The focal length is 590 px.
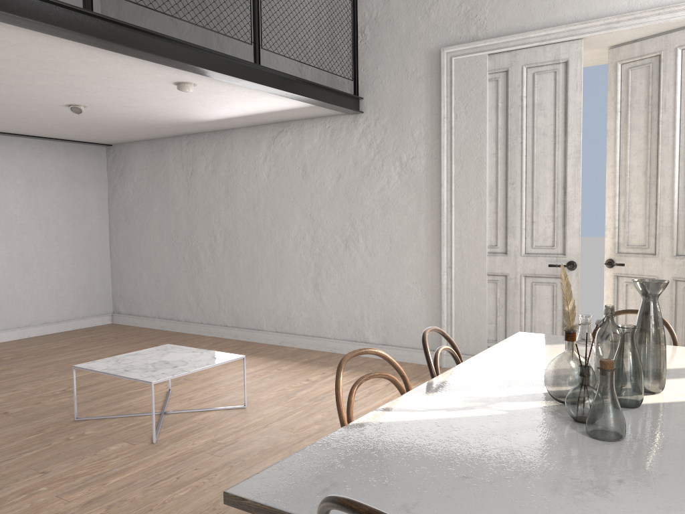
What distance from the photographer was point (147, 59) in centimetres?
385

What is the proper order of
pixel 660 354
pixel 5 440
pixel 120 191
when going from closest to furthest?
pixel 660 354, pixel 5 440, pixel 120 191

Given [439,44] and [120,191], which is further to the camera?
[120,191]

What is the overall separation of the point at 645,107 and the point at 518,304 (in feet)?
6.24

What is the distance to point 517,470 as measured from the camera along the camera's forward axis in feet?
4.65

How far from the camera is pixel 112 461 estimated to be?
3.46 metres

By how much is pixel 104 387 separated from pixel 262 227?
2.50m

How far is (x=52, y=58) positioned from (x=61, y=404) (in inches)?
99.9

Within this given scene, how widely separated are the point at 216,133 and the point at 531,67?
12.1 ft

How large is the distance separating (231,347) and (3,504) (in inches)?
144

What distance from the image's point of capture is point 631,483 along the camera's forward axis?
1.34 m

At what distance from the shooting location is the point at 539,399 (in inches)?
77.6

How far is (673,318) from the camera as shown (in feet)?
15.4

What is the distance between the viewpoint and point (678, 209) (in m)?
4.62

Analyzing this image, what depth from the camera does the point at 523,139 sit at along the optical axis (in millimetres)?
5069

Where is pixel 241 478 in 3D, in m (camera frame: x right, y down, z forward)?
(-0.55, 1.17, 3.20)

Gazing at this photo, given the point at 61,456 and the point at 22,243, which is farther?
the point at 22,243

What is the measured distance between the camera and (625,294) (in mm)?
5019

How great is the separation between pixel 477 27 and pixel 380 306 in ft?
8.96

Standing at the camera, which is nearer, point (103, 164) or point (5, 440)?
point (5, 440)

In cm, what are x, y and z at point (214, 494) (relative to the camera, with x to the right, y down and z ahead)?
(-65, 118, 302)

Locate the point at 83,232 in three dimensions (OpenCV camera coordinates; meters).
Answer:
(-3.47, -0.39, 7.93)

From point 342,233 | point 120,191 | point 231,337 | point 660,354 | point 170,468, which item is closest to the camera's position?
point 660,354
